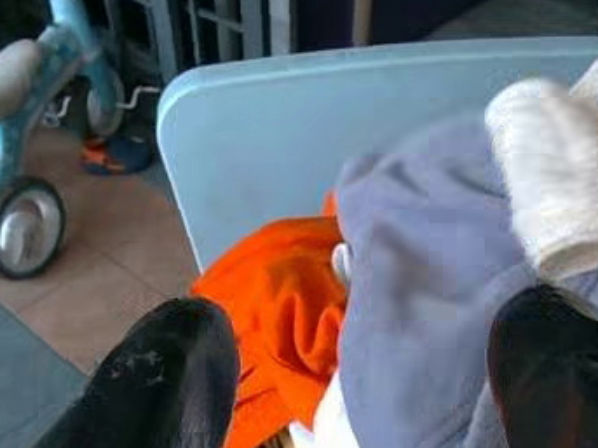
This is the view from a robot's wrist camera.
**Question:** Could you work out the distance between the point at (2, 330) and the point at (518, 54)? Use cm. Leave out the unit.
**Answer:** 91.9

**Question:** Could you work out the distance between the point at (58, 349) and the point at (128, 276)? Use cm. Leave out the unit.
**Answer:** 16.8

**Question:** Could you work out the distance between the point at (93, 131) and the point at (417, 190)? Use cm. Leave out the unit.
**Answer:** 118.8

**Question:** What's the camera's distance to the point at (2, 330)? Use cm. Leave out the unit.
**Answer:** 109.1

**Question:** What distance is the point at (58, 349) from the camera at? Use cm. Leave out the unit.
**Answer:** 106.1

